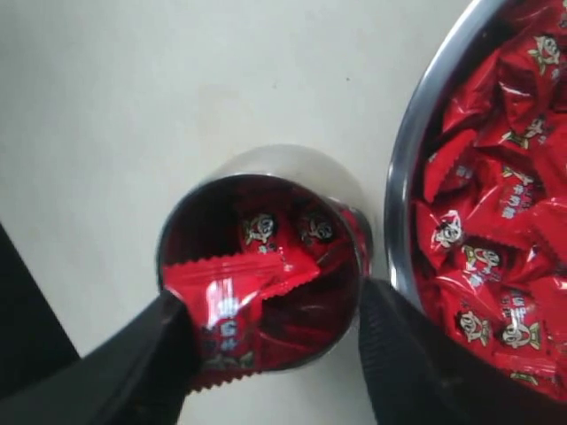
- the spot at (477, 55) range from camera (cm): 15.8
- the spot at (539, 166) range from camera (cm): 16.1
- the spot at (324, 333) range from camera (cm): 14.6
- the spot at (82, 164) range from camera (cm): 22.9
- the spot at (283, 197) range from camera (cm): 17.3
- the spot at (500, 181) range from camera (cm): 17.6
